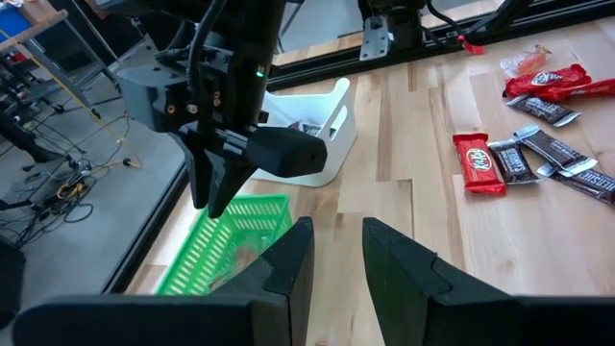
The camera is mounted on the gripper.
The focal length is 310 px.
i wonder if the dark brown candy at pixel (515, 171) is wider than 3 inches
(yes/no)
no

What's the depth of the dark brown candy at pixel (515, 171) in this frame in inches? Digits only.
12.5

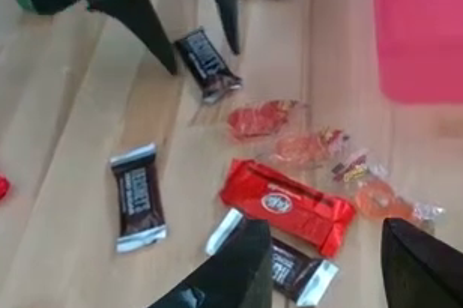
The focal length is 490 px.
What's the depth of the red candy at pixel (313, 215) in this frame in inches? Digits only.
11.4

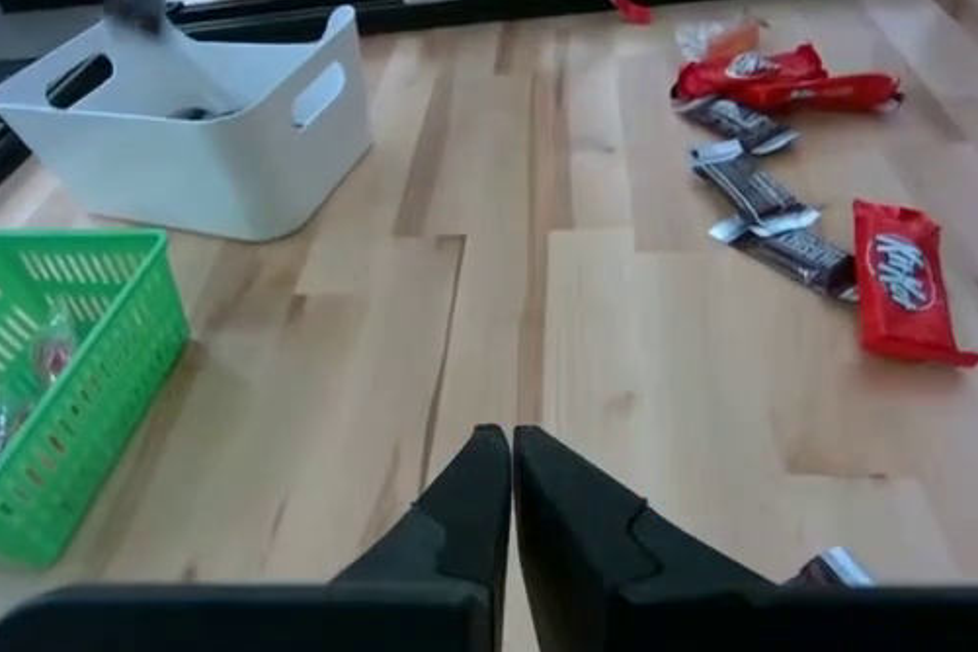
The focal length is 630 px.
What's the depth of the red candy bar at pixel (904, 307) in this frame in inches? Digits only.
9.8

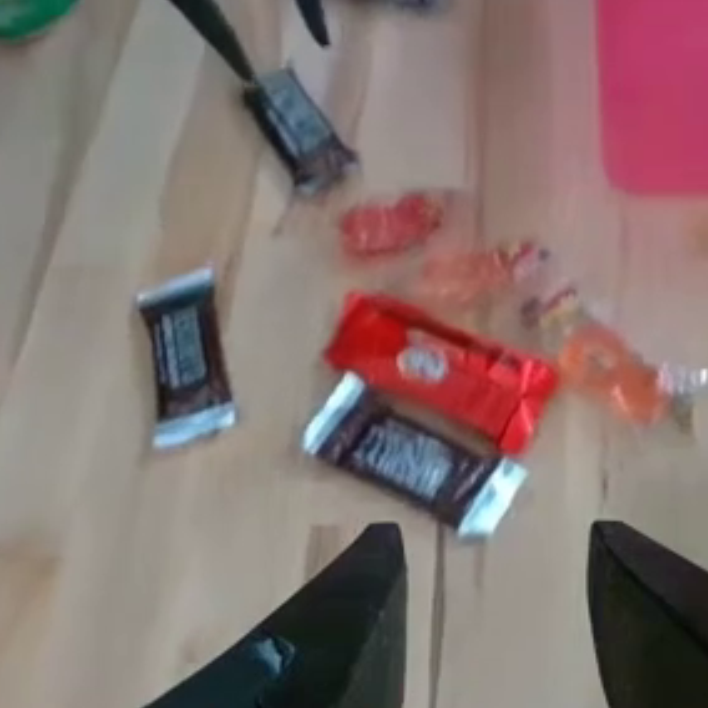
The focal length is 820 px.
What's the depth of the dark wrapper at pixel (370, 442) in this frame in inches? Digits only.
11.1

